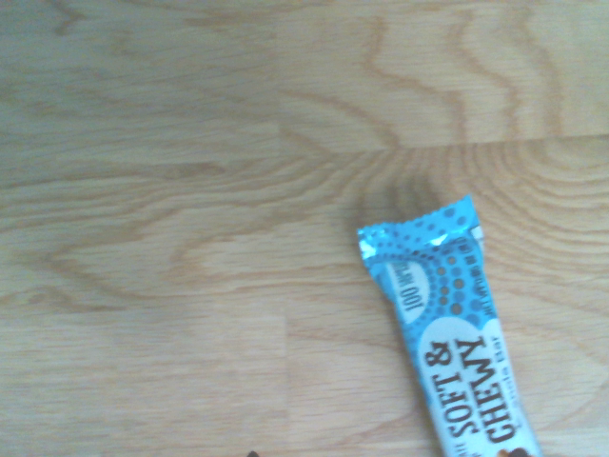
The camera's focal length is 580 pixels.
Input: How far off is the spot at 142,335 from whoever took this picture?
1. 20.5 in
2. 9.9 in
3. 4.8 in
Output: 2. 9.9 in
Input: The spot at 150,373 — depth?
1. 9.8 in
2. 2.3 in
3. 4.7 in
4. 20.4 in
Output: 1. 9.8 in
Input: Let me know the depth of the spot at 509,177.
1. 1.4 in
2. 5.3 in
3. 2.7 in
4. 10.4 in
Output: 4. 10.4 in
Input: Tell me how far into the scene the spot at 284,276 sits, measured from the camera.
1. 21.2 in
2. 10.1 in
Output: 2. 10.1 in
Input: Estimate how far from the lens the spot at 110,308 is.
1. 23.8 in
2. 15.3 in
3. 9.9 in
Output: 3. 9.9 in
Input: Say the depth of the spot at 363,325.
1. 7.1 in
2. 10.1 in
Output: 2. 10.1 in
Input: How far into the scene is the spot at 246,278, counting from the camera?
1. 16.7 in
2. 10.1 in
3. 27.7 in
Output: 2. 10.1 in
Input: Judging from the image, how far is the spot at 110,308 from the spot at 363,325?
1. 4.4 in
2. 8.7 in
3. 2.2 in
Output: 1. 4.4 in
